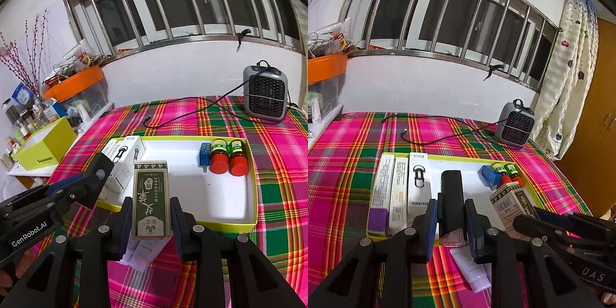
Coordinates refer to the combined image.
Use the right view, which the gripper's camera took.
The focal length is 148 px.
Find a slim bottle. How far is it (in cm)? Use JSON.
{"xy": [451, 192], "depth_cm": 12.4}
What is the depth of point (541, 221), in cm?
11.0
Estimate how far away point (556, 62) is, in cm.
54.2
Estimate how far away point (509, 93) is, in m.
0.712
